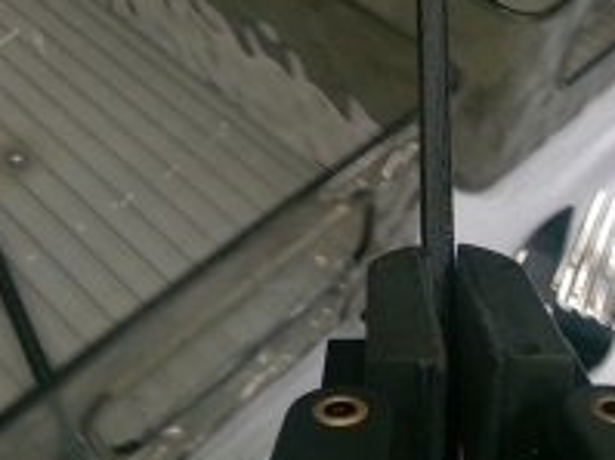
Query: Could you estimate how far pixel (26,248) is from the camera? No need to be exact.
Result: 23 centimetres
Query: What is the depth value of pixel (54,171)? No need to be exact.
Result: 25 centimetres
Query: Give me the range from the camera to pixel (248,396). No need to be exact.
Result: 19 centimetres
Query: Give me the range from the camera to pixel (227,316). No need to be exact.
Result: 15 centimetres
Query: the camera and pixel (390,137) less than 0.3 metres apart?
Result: Yes
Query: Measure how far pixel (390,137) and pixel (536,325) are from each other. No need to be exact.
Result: 8 centimetres
